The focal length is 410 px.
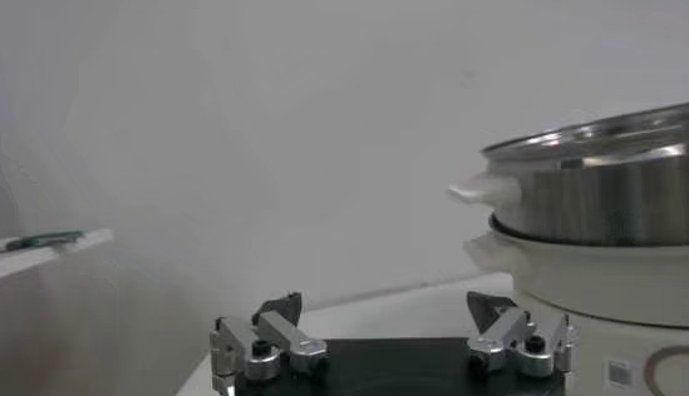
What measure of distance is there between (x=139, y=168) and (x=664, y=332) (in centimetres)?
71.8

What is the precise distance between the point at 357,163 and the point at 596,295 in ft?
1.446

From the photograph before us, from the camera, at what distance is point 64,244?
50.5 centimetres

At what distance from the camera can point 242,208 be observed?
2.285ft

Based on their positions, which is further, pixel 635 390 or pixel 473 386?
pixel 635 390

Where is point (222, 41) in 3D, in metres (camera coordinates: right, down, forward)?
(-0.191, -0.245, 0.658)

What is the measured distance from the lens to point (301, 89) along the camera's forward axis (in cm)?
66.1

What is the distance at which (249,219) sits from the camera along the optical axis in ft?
2.293

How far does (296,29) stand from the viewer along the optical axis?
64.7 cm

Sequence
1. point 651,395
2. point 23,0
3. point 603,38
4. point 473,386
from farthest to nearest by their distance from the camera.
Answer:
point 23,0 → point 603,38 → point 651,395 → point 473,386

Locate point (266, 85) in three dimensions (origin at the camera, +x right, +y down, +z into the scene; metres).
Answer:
(-0.123, -0.178, 0.664)

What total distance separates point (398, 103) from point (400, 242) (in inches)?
8.94

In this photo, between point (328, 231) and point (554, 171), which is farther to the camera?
point (328, 231)

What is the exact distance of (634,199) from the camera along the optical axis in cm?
24.8

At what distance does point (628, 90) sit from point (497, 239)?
0.462 metres

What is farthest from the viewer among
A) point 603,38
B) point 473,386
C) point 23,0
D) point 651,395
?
point 23,0

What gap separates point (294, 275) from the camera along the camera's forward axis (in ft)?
2.322

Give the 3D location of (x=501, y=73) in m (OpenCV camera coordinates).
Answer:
(0.246, -0.195, 0.635)

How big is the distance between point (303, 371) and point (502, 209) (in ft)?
0.843

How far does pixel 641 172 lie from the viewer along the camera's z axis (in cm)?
24.1

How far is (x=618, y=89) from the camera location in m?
0.624

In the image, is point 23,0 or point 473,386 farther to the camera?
point 23,0

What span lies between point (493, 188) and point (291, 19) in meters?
0.463
